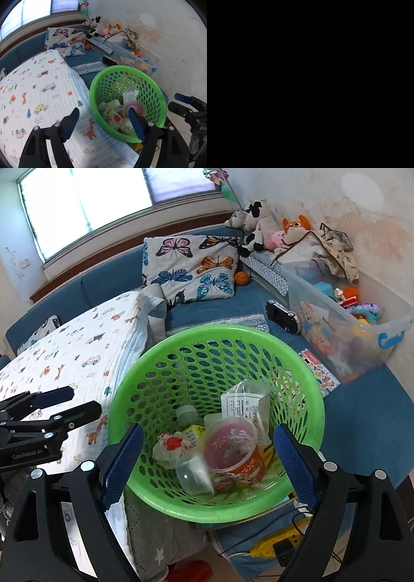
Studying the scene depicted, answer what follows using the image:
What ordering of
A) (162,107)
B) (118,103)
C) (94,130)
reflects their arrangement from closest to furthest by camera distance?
(94,130) < (162,107) < (118,103)

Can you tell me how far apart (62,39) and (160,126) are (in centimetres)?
115.9

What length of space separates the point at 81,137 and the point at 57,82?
0.581ft

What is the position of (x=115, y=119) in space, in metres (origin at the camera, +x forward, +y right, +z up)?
(0.230, 0.036, -0.098)

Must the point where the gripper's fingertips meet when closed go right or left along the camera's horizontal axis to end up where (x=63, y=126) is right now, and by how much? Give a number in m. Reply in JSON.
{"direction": "left", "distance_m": 0.041}

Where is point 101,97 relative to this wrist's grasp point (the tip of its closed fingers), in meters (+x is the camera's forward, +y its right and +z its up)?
(0.218, -0.006, -0.005)

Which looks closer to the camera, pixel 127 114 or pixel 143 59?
pixel 127 114

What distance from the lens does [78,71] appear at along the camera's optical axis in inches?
27.94

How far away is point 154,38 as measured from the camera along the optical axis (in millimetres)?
552

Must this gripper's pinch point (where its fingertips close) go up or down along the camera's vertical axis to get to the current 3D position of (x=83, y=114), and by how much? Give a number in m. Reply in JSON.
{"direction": "down", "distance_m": 0.025}

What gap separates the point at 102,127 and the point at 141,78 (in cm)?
25.2

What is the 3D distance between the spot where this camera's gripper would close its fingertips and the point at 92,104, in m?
0.058

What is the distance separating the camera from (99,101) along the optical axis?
0.331 m

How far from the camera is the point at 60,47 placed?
0.789m

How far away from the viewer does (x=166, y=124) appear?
0.754 meters

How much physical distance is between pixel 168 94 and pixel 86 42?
1.279m

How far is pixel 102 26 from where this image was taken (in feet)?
2.849

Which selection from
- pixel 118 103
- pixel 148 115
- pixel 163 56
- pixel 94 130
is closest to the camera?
pixel 94 130

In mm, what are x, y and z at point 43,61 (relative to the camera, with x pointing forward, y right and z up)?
(285, -286, 125)

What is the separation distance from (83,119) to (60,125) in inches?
4.00

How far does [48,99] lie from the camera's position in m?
0.179

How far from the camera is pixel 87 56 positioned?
904 mm

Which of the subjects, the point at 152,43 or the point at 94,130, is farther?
the point at 152,43

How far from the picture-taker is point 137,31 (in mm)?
651

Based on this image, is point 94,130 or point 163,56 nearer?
point 94,130

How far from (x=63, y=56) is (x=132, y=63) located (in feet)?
1.699

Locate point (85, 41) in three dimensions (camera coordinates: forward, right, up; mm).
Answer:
(981, -255, 670)
